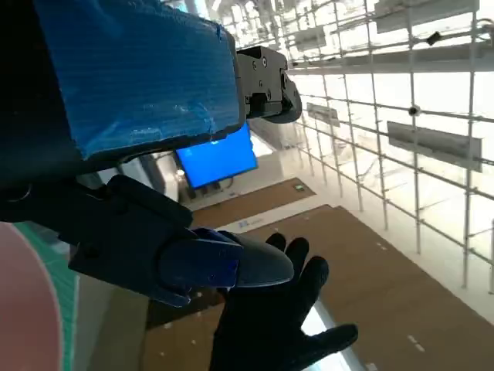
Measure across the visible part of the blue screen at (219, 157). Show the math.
True size ≈ 33.0 cm
Opposite edges: (184, 172), (252, 144)
Size in pixels = √((252 - 184)² + (172 - 144)²) = 74 px
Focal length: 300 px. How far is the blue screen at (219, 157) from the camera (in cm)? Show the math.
Distance from the camera = focal length × true size / size in pixels = 300 × 33.0 / 74 = 133.8 cm
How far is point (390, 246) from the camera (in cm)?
281.3
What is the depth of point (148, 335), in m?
2.492
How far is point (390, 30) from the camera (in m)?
2.583
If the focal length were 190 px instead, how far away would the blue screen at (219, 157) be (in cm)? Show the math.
Distance from the camera = focal length × true size / size in pixels = 190 × 33.0 / 74 = 84.7 cm
